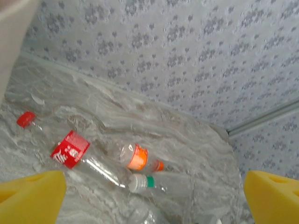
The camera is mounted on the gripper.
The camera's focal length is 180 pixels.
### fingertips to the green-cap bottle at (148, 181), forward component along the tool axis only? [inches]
It's 9.2in.

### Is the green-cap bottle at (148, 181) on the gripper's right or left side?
Left!

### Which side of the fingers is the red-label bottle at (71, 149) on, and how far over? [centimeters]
14.8cm to the left.

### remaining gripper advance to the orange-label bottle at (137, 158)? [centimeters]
26.1cm along the approach axis.

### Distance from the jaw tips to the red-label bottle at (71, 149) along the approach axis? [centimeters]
19.4cm forward.

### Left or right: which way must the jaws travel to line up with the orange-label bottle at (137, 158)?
Left, no doubt.

